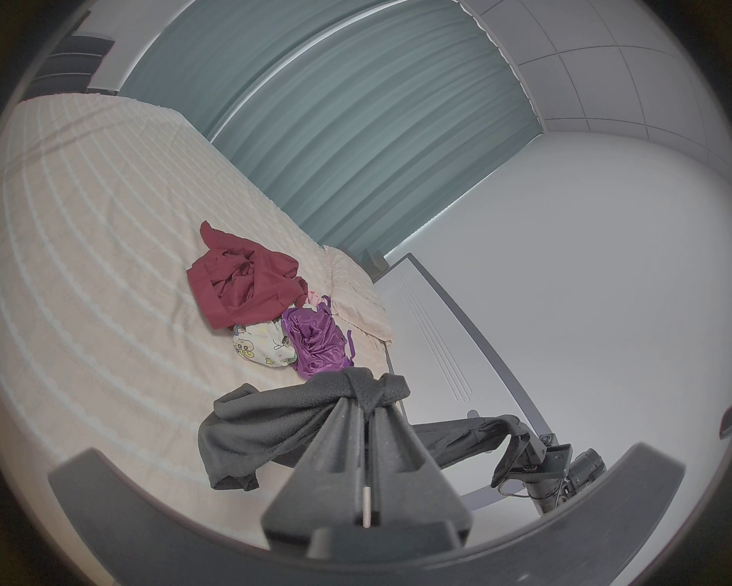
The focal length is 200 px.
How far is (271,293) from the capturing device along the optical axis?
474 mm

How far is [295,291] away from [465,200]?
162.8cm

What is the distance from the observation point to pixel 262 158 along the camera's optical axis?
124.4 centimetres

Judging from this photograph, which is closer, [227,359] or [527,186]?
[227,359]

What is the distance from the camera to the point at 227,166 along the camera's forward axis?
89.0cm

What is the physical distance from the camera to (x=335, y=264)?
1191 millimetres

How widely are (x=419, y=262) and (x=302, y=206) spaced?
102.9 cm

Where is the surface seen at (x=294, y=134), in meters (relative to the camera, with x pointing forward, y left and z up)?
(1.192, 0.529, 1.186)

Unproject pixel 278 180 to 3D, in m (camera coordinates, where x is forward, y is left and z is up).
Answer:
(1.360, 0.682, 0.883)

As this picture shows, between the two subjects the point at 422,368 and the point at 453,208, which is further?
the point at 453,208

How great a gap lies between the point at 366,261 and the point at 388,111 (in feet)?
4.125

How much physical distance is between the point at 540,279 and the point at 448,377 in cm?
58.3

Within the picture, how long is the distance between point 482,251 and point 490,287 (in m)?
0.282

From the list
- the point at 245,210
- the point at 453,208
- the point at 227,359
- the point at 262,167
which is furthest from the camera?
the point at 453,208

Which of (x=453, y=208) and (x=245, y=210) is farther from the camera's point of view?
(x=453, y=208)

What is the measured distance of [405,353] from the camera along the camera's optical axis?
0.921 m

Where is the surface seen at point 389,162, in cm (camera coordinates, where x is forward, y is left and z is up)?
(140.3, -19.9, 103.7)

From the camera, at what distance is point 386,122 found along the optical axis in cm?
122.6

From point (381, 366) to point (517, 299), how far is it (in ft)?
2.224

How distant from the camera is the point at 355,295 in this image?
3.193 ft

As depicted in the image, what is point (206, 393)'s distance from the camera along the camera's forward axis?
270 millimetres

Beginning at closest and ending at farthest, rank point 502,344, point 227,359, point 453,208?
point 227,359 < point 502,344 < point 453,208

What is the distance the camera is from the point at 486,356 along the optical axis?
0.653 metres
